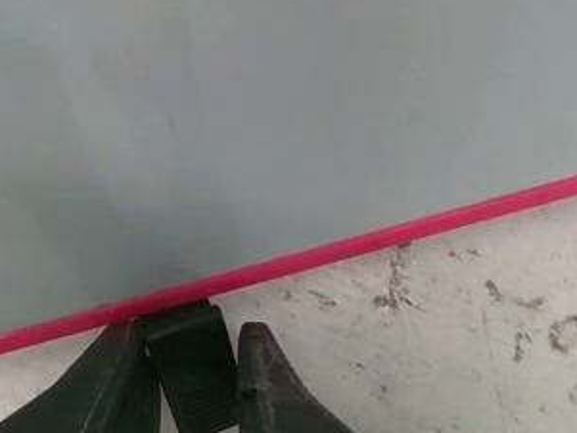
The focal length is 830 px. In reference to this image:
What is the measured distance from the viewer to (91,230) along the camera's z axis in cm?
15.4

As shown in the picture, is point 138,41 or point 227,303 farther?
point 227,303

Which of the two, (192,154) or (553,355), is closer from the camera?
(192,154)

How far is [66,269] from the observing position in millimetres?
156

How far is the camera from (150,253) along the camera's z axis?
0.519 feet

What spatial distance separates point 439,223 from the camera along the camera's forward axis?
0.556ft

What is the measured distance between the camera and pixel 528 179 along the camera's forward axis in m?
0.17

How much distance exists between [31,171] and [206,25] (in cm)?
4.1

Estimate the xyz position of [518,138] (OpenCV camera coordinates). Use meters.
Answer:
(0.044, -0.015, 0.165)

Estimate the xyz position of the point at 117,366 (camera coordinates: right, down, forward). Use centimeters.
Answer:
(-2.4, 2.1, 11.3)

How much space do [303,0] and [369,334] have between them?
0.07 meters

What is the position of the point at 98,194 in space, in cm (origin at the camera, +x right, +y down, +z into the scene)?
(-3.5, -0.4, 15.2)

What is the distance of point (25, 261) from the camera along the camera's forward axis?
0.15 metres

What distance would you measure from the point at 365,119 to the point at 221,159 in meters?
0.03

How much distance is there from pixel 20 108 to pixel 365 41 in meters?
0.06

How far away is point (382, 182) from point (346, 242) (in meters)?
0.01

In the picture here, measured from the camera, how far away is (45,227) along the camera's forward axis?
0.15m

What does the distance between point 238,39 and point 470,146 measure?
0.164 feet

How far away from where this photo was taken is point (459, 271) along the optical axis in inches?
6.84

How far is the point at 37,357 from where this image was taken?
161 mm
